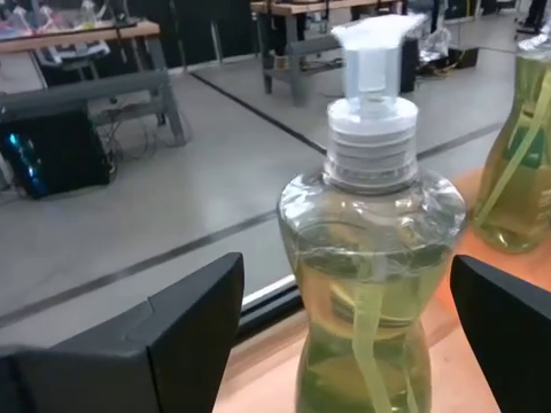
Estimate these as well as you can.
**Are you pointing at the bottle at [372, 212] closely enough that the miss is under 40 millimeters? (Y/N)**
Y.

